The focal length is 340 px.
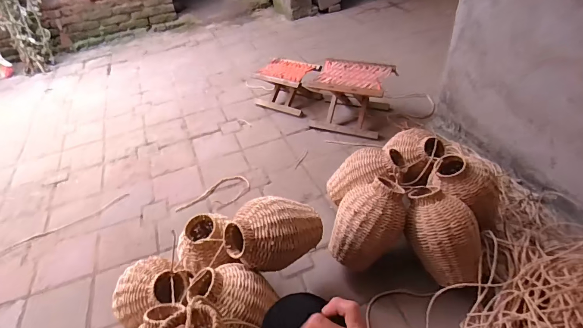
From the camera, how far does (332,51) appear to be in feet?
8.061

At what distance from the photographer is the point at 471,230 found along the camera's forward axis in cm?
92.5

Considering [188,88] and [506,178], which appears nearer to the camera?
[506,178]

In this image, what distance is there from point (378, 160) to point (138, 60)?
215.2cm

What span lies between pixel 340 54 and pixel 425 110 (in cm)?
96.4

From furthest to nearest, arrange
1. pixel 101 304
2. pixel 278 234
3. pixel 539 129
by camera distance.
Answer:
pixel 539 129 > pixel 101 304 > pixel 278 234

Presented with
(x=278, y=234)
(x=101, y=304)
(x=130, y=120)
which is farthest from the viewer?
(x=130, y=120)

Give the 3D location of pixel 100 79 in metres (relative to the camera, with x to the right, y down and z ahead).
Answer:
(-1.350, -0.595, 2.299)

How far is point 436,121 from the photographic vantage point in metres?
1.583

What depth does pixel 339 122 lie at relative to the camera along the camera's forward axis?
1640 mm

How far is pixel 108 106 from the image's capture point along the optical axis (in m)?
1.967

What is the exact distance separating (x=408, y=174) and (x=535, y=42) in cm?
54.9

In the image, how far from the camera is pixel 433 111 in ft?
5.384

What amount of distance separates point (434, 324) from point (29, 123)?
224.2 cm

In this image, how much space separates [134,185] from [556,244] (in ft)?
4.995

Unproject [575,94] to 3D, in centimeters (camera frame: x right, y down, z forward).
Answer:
(81.1, -20.2, 102.7)

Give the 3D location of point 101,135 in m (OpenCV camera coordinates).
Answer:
(-0.994, -0.151, 1.713)

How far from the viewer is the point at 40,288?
1057 millimetres

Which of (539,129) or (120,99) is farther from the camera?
(120,99)

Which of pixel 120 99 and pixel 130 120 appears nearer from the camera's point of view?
pixel 130 120

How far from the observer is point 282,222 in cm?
79.4

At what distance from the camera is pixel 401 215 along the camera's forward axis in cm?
93.1

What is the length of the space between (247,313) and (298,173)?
762 mm
